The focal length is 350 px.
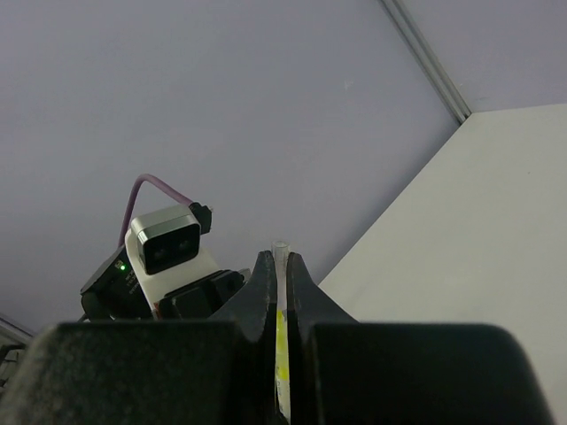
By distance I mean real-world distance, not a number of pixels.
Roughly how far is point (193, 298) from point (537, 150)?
0.68 m

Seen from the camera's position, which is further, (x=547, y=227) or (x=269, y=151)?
(x=269, y=151)

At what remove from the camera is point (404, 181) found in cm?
87.8

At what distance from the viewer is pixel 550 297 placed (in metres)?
0.44

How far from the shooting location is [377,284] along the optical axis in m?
0.68

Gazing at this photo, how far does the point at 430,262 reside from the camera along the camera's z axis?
24.52 inches

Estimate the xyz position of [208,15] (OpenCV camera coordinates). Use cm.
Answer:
(-15.1, -38.6, 66.1)

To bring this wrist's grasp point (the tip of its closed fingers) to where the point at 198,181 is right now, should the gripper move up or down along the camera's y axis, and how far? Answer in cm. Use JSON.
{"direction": "up", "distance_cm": 9.0}

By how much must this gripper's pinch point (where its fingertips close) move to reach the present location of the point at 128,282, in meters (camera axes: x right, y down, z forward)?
(-0.131, 0.037, 0.141)

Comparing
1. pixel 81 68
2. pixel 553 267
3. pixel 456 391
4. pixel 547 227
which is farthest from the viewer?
pixel 81 68

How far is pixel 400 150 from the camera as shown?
857 mm

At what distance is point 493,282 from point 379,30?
0.59 metres

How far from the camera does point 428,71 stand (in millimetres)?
828

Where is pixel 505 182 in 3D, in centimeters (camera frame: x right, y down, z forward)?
(39.9, -6.1, 62.9)

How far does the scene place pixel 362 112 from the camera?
0.81 m

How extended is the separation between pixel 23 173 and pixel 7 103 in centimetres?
12.2

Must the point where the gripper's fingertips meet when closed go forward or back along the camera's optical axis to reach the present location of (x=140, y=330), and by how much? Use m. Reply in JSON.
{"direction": "back", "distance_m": 0.115}

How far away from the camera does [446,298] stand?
545mm

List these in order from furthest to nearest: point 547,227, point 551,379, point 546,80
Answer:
point 546,80 → point 547,227 → point 551,379

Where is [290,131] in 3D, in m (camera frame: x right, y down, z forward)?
(0.007, -0.185, 0.758)

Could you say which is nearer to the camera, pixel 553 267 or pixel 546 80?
pixel 553 267

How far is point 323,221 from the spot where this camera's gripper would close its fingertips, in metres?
0.68

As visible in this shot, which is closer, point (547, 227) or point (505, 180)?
point (547, 227)

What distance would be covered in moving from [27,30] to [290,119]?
1.595 ft

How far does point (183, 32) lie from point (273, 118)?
23.5 centimetres

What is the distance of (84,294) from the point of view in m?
0.28

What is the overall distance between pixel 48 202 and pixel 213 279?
55.5 centimetres
